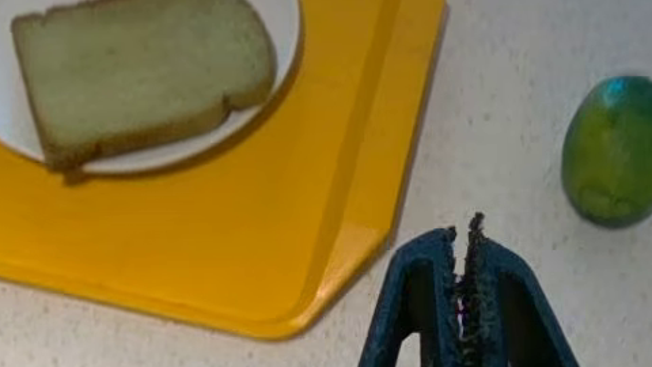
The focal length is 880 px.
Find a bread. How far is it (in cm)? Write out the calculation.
Location: (147, 61)
Edge pixels: (29, 96), (267, 34)
Apparent span = √((267 - 29)² + (96 - 34)²) = 246 px
Physical span ≈ 13.4 cm
Distance = focal length × physical span / apparent span = 880 × 13.4 / 246 = 47.9 cm
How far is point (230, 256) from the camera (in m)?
0.478
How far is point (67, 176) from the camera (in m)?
0.489
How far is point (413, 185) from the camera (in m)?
0.494
